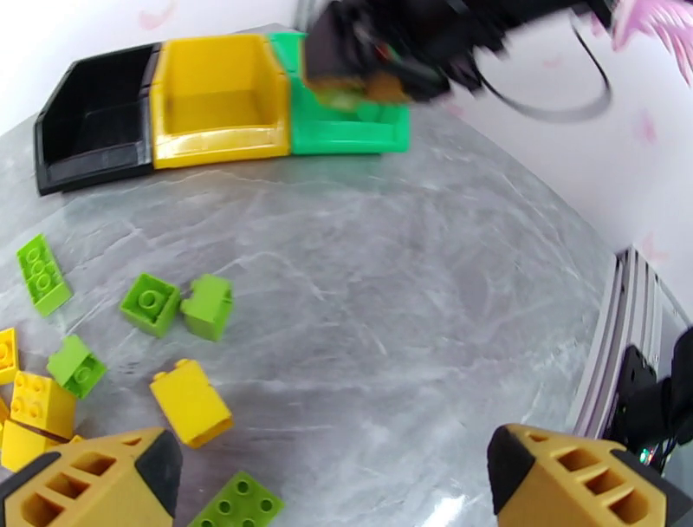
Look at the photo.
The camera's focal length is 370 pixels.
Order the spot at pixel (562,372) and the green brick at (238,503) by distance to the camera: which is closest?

The green brick at (238,503) is in front.

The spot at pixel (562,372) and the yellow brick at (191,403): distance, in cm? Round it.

roughly 30 cm

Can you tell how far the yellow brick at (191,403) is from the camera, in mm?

176 mm, roughly.

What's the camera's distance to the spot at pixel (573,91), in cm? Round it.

I'd estimate 37 cm.

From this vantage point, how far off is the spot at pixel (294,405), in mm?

Estimated at 218 mm.

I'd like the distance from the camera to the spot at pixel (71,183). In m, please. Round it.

Around 0.24 m.

